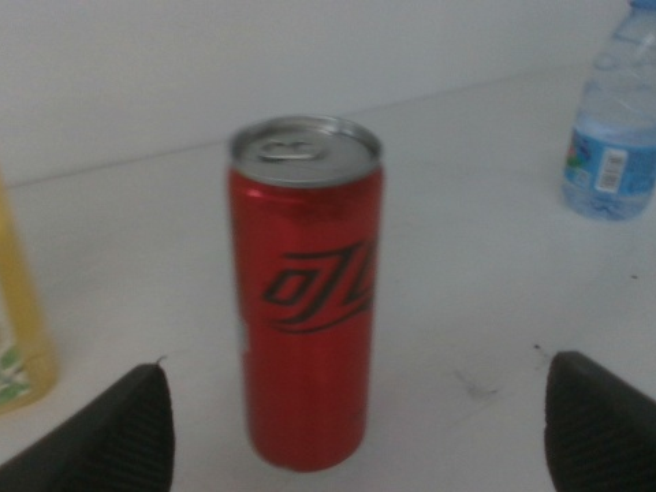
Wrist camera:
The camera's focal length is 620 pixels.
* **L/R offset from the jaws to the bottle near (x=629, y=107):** right: 19 centimetres
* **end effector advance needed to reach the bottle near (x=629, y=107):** 31 centimetres
